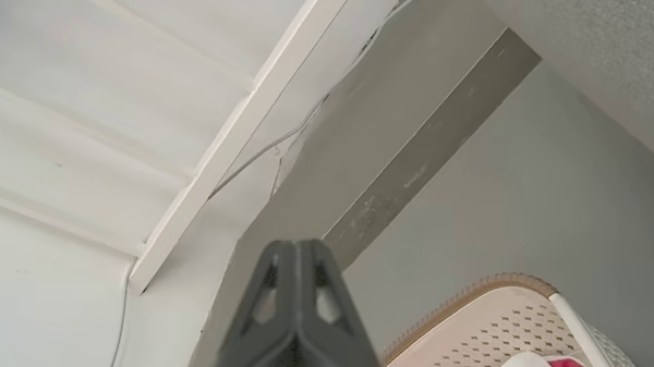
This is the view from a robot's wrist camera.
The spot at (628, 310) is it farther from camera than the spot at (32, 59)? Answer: no
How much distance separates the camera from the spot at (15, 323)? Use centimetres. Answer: 87.0
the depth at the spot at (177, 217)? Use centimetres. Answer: 92.4
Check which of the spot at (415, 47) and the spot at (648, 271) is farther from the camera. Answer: spot at (415, 47)
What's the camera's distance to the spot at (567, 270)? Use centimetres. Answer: 56.1
